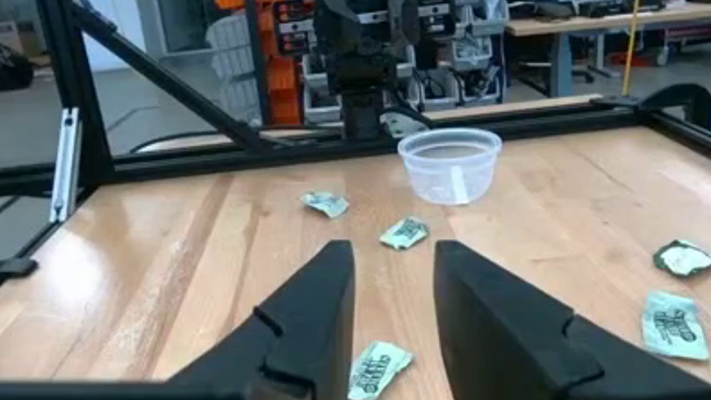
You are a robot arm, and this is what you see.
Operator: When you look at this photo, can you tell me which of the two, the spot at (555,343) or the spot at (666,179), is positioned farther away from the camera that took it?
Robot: The spot at (666,179)
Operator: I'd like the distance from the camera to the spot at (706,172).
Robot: Approx. 608 mm
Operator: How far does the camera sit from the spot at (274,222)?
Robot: Approx. 598 mm
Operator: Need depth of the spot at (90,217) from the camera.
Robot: Approx. 664 mm
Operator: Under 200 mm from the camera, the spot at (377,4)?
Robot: No
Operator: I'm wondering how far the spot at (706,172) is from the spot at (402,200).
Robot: Approx. 314 mm
